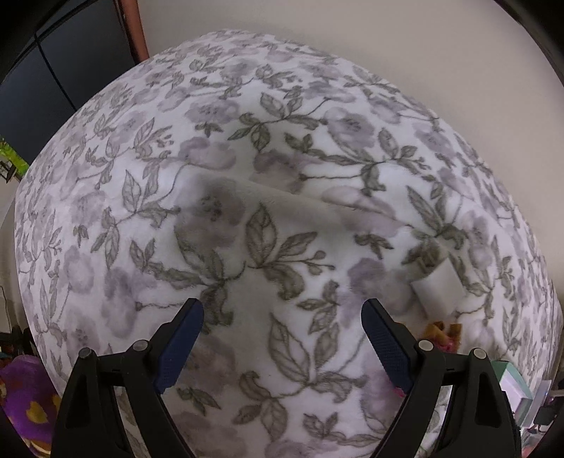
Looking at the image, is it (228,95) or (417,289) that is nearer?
(417,289)

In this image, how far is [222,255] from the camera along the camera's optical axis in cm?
16.5

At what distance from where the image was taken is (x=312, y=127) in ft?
0.704

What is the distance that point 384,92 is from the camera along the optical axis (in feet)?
0.840

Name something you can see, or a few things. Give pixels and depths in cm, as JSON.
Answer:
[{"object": "charger", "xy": [441, 286], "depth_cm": 13.9}, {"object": "toy", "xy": [442, 332], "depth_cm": 12.6}]

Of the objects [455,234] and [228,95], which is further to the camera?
[228,95]

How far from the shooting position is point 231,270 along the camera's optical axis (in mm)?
162

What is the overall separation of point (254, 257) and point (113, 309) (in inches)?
5.56

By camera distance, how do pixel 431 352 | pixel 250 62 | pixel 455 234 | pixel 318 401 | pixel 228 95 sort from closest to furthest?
pixel 431 352, pixel 318 401, pixel 455 234, pixel 228 95, pixel 250 62

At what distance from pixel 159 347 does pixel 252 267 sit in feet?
0.333

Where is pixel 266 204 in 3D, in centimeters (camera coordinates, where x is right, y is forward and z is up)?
(-1.2, 17.5, 3.0)

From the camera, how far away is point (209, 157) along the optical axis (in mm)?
197

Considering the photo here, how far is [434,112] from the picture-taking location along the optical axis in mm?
251

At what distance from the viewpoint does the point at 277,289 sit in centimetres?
16.0

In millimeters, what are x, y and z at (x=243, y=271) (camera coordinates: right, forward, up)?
(-29, 163, -22)

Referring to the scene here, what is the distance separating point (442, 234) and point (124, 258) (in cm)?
31.1

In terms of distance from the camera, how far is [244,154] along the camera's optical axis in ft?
0.653

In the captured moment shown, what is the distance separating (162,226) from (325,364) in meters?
0.176
